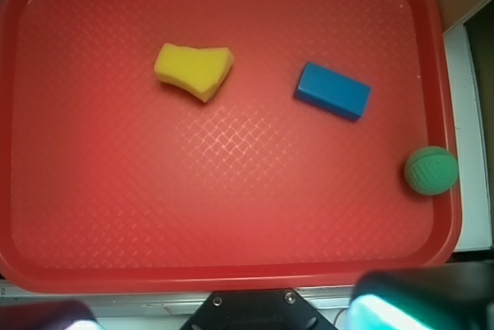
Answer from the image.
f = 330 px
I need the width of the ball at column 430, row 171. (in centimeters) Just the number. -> 4.1
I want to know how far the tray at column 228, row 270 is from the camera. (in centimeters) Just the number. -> 28.1
